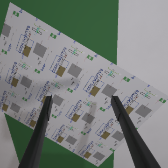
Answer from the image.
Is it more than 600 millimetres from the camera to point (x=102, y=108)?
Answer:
No
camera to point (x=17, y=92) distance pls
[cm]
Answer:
25.5 centimetres from the camera.
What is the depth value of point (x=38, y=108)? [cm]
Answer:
I'd estimate 26.4 centimetres.
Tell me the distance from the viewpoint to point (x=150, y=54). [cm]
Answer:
Estimated at 21.0 centimetres.
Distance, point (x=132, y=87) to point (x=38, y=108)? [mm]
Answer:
That's roughly 183 millimetres.
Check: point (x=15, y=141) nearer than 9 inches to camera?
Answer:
No
